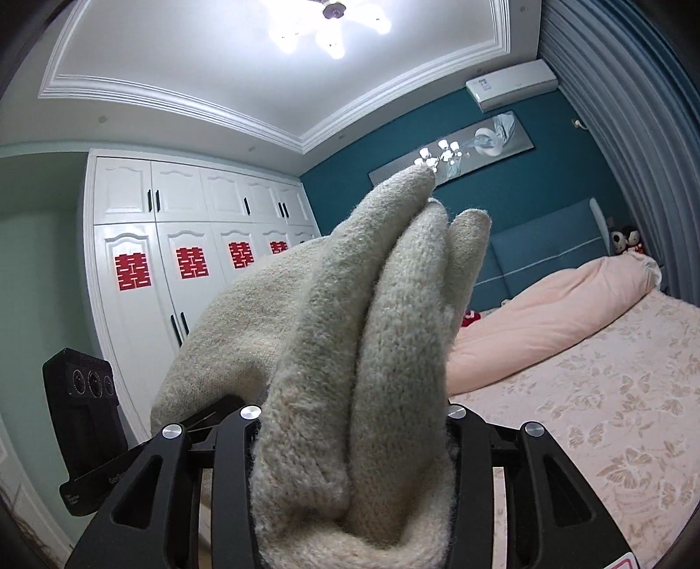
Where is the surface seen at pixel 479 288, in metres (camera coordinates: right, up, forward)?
(0.919, 0.044, 1.804)

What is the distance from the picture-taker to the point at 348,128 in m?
2.094

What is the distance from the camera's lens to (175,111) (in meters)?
1.077

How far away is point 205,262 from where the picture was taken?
4.765 feet

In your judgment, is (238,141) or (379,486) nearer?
(379,486)

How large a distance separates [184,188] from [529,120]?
2.685 metres

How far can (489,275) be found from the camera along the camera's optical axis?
5.863ft

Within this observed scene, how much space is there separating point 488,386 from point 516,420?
1.082 feet

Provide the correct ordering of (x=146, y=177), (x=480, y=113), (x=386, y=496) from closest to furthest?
(x=386, y=496), (x=146, y=177), (x=480, y=113)

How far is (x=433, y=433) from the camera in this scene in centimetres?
6.8

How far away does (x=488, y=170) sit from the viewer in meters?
1.809

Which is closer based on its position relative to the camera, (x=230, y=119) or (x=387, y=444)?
(x=387, y=444)

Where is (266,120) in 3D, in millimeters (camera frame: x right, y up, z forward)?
(-712, 1441, 1836)

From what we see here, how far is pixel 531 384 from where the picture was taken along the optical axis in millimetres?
837

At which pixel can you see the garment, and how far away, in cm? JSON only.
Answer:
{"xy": [376, 350], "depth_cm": 7.2}

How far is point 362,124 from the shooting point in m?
2.096

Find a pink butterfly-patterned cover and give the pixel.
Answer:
(613, 416)

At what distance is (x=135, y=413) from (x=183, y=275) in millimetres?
789

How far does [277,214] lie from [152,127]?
130.4 centimetres
